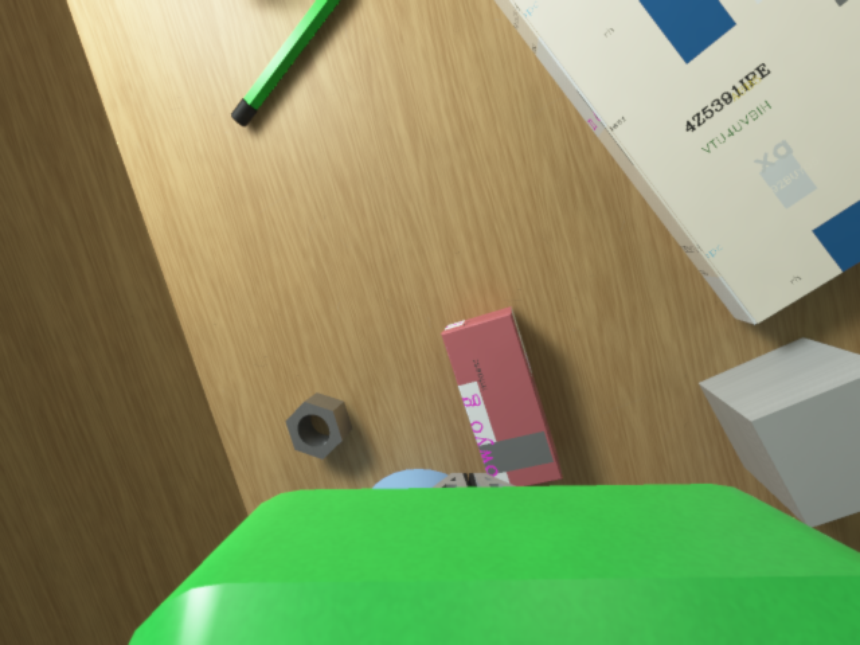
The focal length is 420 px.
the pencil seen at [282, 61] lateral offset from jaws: left: 9.3 centimetres
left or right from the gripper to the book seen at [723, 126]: right
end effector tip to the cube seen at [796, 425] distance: 13.4 centimetres
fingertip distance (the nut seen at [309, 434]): 14.3 centimetres
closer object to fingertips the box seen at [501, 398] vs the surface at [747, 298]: the box seen at [501, 398]
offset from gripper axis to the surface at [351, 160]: left: 5.9 centimetres and up: 14.9 centimetres
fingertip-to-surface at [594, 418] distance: 11.4 centimetres
